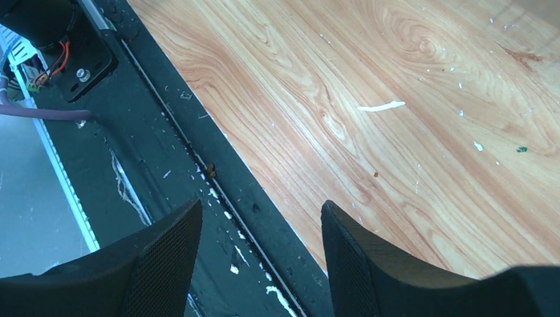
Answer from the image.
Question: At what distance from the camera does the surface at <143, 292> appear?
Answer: Approximately 8.3 centimeters.

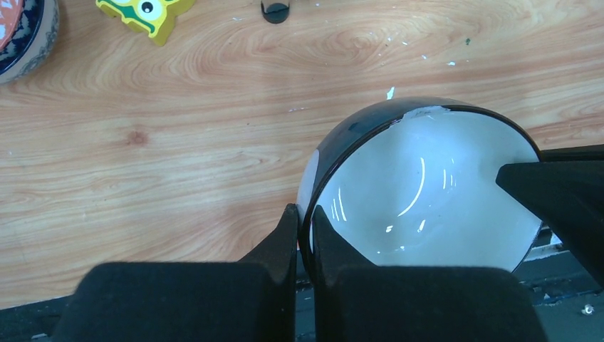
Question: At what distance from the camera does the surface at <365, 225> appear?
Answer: Approximately 16.6 centimeters.

